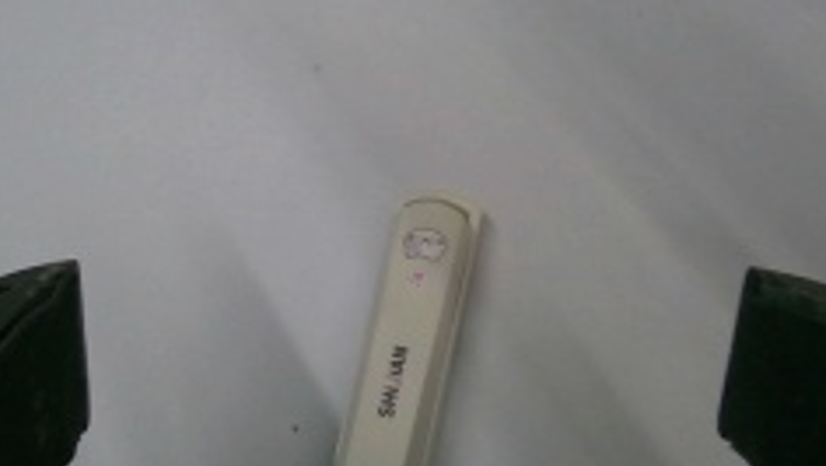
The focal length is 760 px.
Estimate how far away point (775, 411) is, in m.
0.082
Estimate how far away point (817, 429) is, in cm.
7.6
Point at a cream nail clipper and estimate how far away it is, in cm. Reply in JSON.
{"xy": [400, 408], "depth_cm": 11.4}
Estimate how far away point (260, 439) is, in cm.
12.5
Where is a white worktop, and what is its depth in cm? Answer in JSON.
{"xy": [113, 33], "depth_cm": 16.8}
